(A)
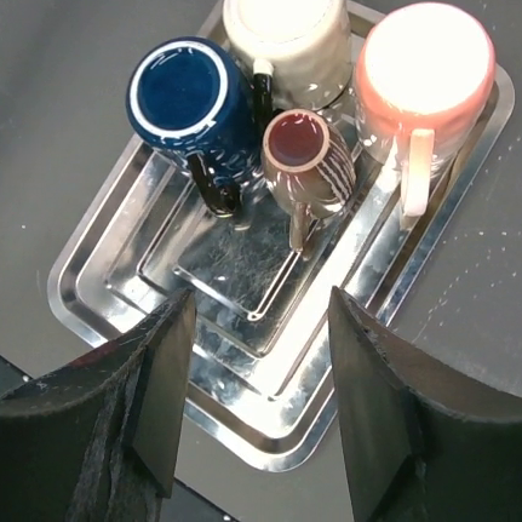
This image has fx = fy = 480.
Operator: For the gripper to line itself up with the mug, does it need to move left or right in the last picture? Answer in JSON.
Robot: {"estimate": "right"}
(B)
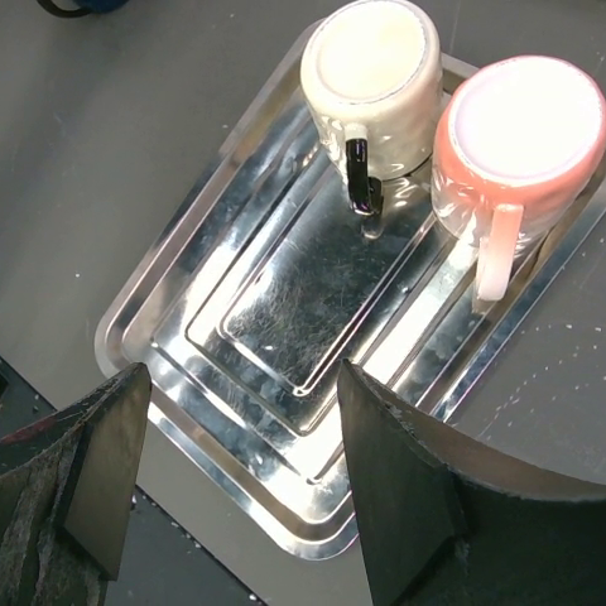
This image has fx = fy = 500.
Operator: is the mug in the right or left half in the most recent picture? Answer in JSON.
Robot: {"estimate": "right"}
